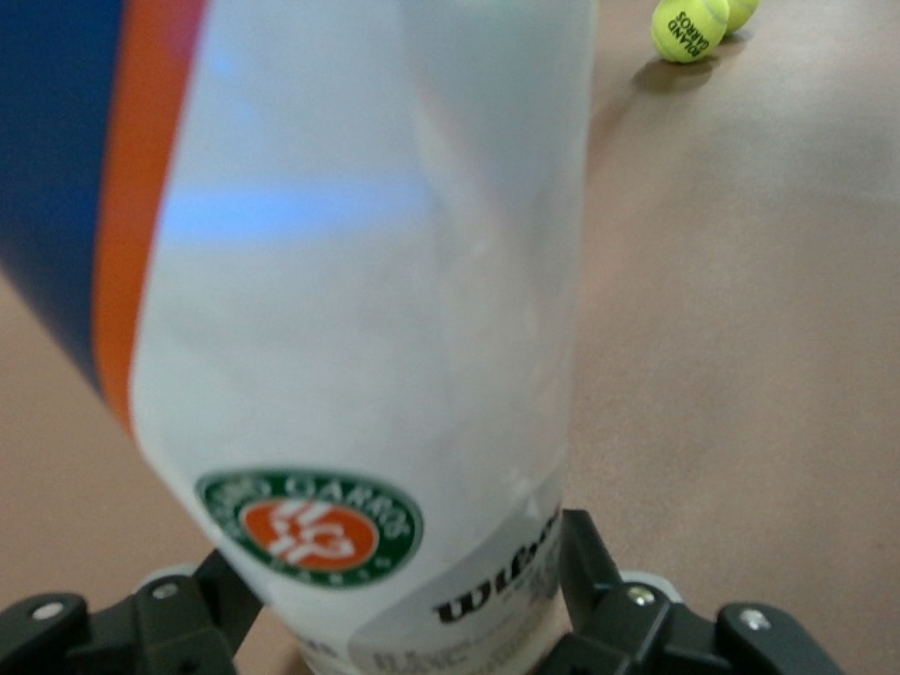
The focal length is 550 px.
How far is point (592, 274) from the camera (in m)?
0.30
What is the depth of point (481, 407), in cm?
7.4
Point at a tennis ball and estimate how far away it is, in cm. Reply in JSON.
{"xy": [689, 27], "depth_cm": 51.0}
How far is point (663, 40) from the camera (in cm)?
52.9
